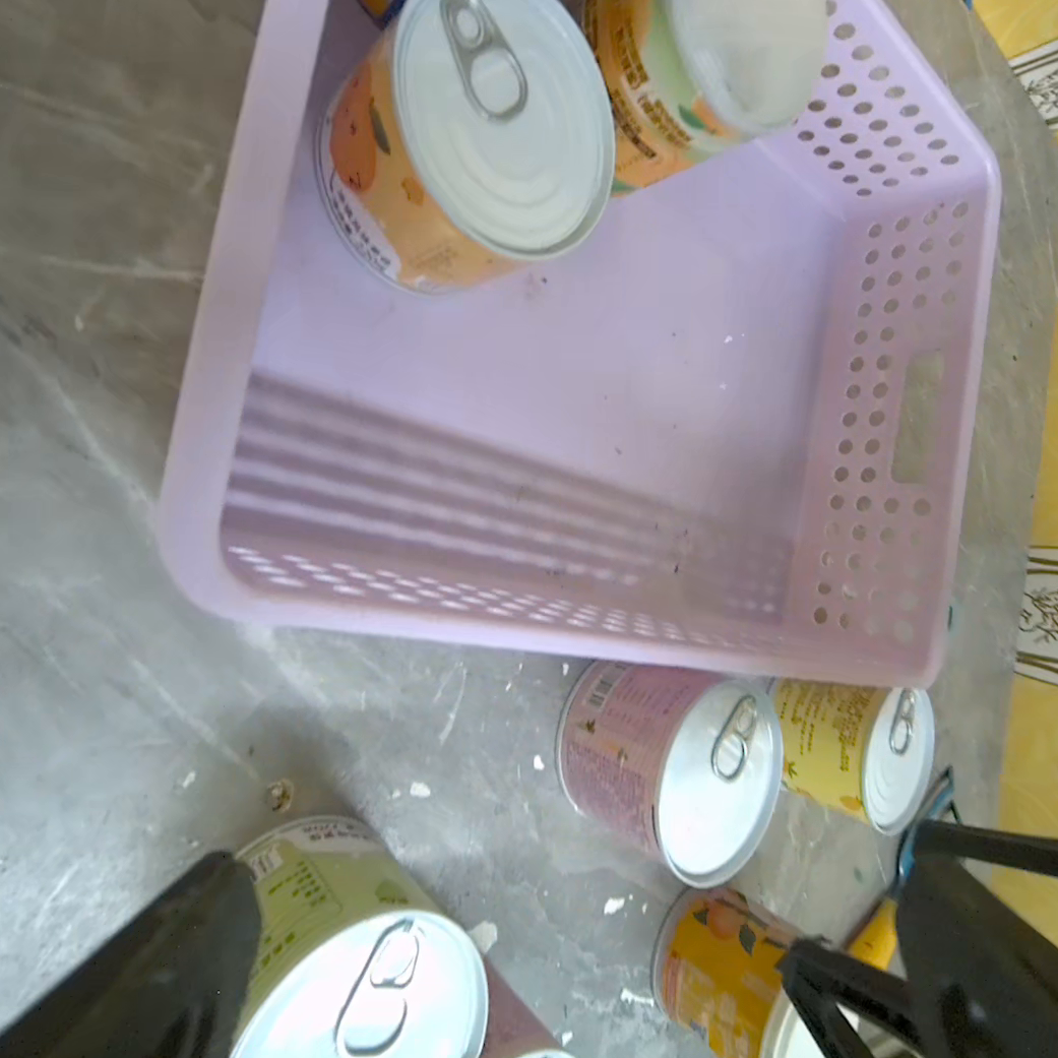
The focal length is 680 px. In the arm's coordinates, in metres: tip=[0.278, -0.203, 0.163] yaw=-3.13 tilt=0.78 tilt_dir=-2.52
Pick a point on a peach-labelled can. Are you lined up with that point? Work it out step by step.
Peach-labelled can: at (462, 142)
Going straight down, the gripper lands at: (257, 656)
Gap right in the image ≈ 0.041 m
Gap up in the image ≈ 0.140 m
Image right, in the arm's axes = (cos(yaw), sin(yaw)) = (cos(-3.13), sin(-3.13)) = (-1.000, -0.012)
Image up, in the arm's axes = (-sin(yaw), cos(yaw)) = (0.012, -1.000)
Move = gap right × image right + gap up × image up = 0.041 × (-1.000, -0.012) + 0.140 × (0.012, -1.000) = (-0.039, -0.140) m
Target = tip + move = (0.278, -0.203) + (-0.039, -0.140) = (0.239, -0.343) m
Length of the move = √((-0.039)² + (-0.140)²) = 0.145 m
Lined up (within 0.02 m)? 0.145 ≥ 0.02, so no
